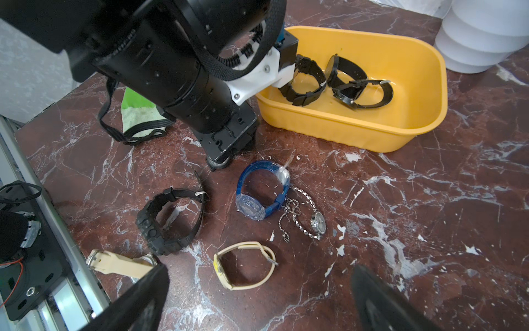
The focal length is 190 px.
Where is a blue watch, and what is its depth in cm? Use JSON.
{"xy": [250, 207], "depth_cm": 22.2}
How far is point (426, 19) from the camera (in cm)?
37.9
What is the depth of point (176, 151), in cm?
31.1
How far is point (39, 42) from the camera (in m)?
0.085
